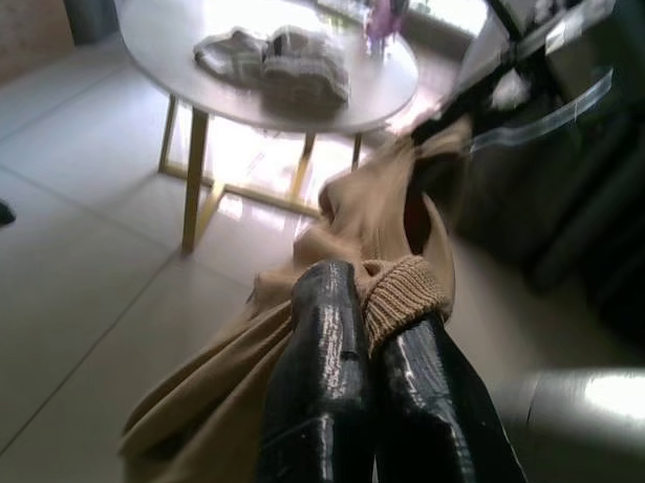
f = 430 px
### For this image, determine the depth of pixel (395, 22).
roughly 88.4 cm

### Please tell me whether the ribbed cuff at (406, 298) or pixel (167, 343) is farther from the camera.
pixel (167, 343)

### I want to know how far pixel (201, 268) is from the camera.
roughly 96.1 cm

